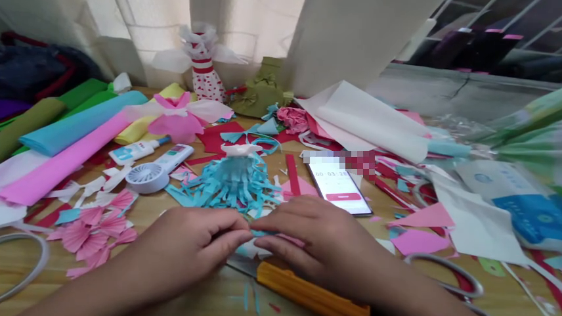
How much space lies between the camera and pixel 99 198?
0.908 ft

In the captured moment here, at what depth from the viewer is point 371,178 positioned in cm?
44.4

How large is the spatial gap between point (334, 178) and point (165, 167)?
0.298 meters

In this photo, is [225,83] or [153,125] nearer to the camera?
[153,125]

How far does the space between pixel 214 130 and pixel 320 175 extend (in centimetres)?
25.1

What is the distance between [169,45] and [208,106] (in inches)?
9.19

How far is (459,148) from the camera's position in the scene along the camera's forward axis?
51.7 centimetres

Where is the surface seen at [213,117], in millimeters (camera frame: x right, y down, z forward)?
(-133, -106, 381)

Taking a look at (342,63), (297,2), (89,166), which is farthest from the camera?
(342,63)

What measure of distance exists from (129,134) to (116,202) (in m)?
0.166

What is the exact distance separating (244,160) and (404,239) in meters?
0.292

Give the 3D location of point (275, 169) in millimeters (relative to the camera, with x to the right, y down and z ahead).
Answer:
(-13, 29, 403)

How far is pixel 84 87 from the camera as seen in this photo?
390 millimetres

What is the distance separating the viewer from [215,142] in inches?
16.28

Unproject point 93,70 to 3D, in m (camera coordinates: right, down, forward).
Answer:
(-0.478, -0.295, 0.422)

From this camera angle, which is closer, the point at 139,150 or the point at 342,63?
the point at 139,150

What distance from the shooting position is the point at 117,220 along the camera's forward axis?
26.0 cm

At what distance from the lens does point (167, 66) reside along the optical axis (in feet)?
1.295

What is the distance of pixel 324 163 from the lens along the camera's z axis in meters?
0.449

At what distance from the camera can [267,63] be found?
44.2 centimetres

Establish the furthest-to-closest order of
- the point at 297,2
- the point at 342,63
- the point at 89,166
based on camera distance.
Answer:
the point at 342,63, the point at 297,2, the point at 89,166

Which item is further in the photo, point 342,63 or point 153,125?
point 342,63

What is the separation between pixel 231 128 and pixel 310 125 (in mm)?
182
